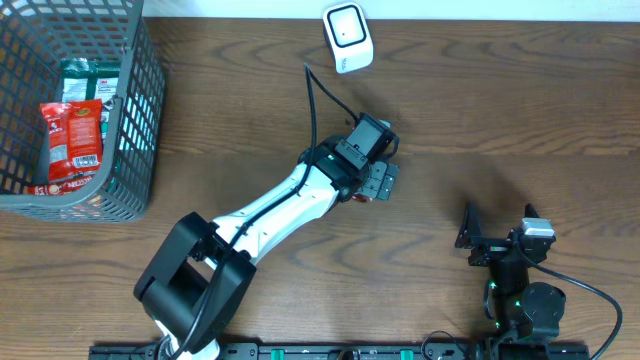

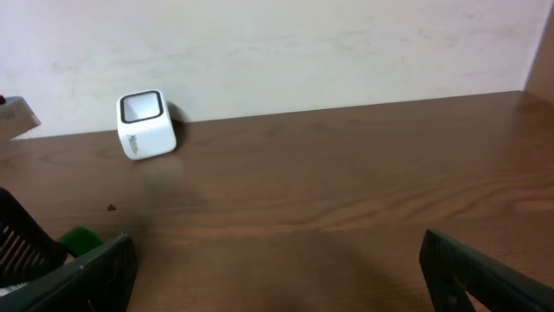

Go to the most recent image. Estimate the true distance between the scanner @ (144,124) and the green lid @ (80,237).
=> 25.2 centimeters.
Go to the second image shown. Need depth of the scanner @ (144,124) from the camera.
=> 46.8 centimeters.
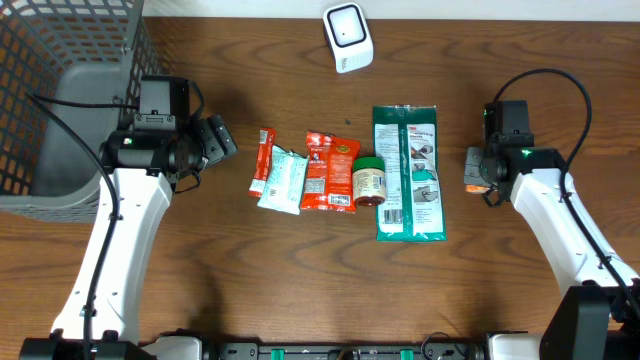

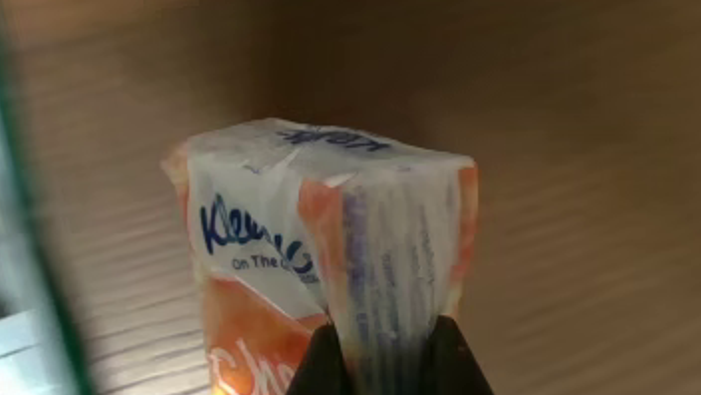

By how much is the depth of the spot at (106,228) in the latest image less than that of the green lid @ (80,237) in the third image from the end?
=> 7.4 centimeters.
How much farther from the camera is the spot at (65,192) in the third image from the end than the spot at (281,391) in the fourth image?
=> 30.9 centimeters.
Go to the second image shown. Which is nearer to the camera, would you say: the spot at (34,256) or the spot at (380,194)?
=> The spot at (34,256).
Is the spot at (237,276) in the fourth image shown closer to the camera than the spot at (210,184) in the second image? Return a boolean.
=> True
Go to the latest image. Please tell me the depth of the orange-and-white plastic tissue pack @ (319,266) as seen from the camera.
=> 9.1 centimeters.
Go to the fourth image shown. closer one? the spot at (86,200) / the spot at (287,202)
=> The spot at (287,202).
